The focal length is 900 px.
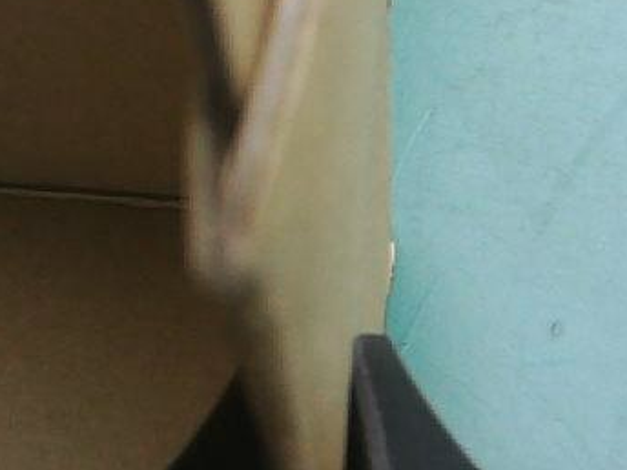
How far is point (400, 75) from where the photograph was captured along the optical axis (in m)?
0.24

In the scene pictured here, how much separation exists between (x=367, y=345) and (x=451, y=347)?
0.10 meters

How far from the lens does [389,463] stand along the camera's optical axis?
8.9cm

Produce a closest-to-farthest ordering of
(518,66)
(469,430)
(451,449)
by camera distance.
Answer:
1. (451,449)
2. (469,430)
3. (518,66)

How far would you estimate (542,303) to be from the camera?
0.22m

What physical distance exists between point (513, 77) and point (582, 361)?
77mm

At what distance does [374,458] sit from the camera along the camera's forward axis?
0.09m

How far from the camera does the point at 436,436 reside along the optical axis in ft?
0.31

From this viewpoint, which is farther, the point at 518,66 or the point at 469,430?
the point at 518,66

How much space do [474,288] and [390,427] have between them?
130mm

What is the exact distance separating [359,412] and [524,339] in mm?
124

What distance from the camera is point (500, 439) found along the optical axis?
0.683 feet

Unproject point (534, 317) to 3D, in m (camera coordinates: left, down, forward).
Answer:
(-0.053, 0.020, 0.217)

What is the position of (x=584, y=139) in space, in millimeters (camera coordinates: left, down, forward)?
(-70, -25, 231)

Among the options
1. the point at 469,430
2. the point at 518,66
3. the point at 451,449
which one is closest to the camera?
the point at 451,449

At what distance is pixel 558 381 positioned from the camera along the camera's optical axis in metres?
0.21

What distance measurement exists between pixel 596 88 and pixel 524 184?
34mm

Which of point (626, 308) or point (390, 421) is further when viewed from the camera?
point (626, 308)

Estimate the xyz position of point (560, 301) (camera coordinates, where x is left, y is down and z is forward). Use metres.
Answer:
(-0.059, 0.016, 0.217)

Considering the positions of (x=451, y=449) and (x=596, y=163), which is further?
(x=596, y=163)

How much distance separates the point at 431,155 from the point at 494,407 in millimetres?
65

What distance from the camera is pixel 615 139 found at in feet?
0.75

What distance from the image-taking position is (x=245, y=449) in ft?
0.30
